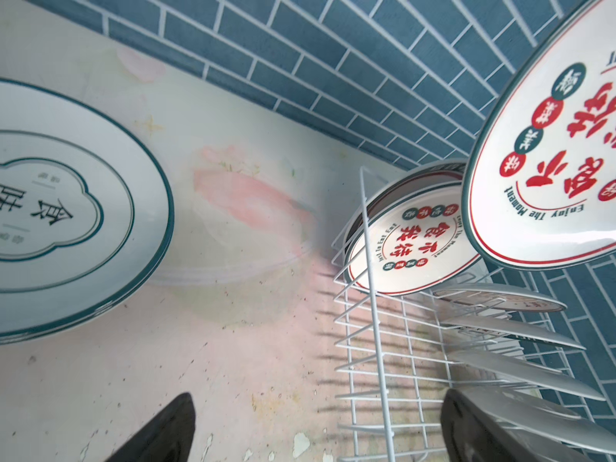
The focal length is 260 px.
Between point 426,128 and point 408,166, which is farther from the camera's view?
point 408,166

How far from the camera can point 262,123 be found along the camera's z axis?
17.25 inches

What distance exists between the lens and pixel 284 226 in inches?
14.40

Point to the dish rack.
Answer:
[373, 320]

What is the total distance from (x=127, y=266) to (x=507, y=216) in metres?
0.306

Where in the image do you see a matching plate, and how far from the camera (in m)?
[408,247], 0.332 m

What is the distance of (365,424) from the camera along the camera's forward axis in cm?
29.2

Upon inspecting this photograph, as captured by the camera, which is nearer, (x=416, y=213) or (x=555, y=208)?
(x=555, y=208)

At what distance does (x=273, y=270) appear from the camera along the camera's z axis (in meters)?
0.324

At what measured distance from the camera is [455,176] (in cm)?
26.3

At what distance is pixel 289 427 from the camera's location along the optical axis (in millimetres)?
249

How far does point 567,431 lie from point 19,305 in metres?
0.528

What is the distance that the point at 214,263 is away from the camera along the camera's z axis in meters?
0.289

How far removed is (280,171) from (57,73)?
0.259 metres

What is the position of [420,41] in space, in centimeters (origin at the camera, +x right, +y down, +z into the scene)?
(18.5, -28.8, 44.2)

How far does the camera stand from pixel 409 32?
16.89 inches

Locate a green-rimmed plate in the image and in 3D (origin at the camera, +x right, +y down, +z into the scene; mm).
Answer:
[48, 208], at (-207, -16, 217)

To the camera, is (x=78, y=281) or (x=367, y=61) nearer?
(x=78, y=281)

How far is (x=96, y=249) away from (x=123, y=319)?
6.0cm

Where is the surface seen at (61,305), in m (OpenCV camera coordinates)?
(-0.174, 0.049, 0.186)
